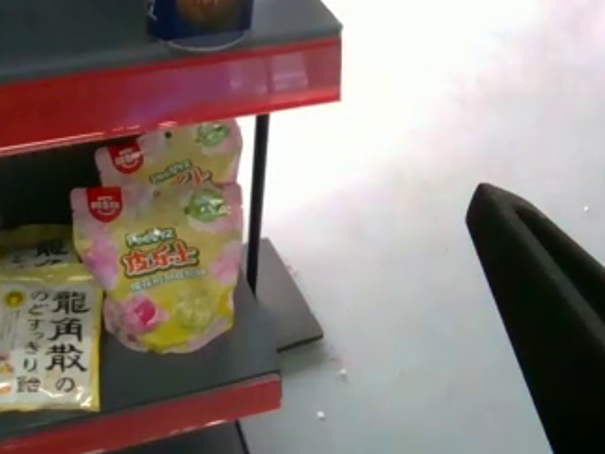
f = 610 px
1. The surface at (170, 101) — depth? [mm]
Close to 355 millimetres.
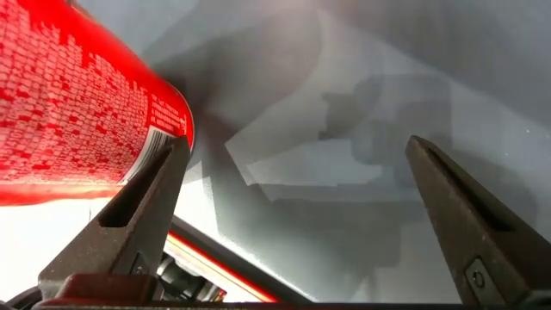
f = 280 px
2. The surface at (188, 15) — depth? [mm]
Close to 158 millimetres.
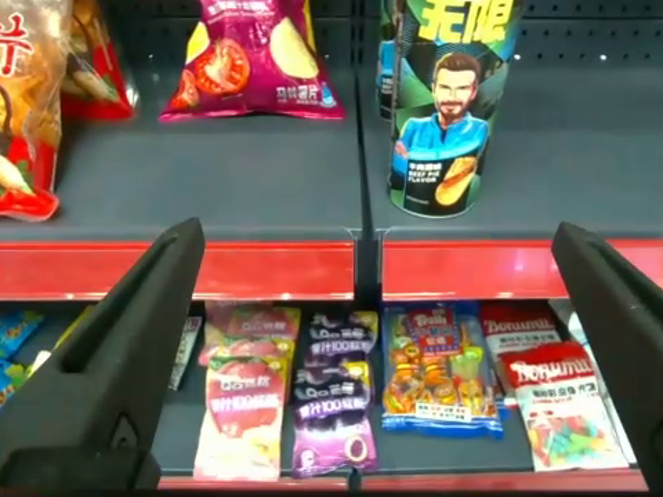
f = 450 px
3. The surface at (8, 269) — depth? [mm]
Close to 309 millimetres.
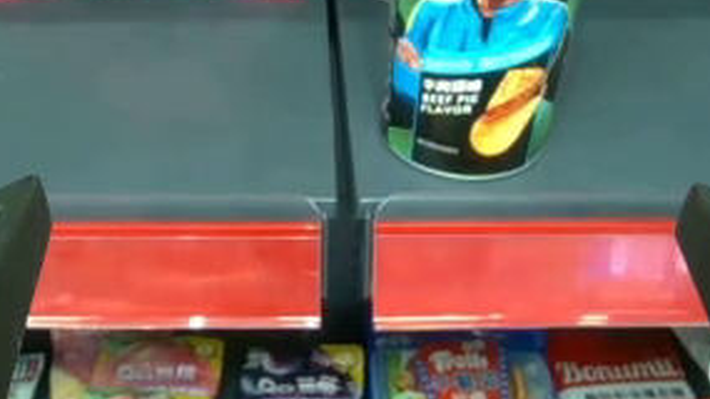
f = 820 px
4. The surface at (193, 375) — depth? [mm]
Close to 681 millimetres.
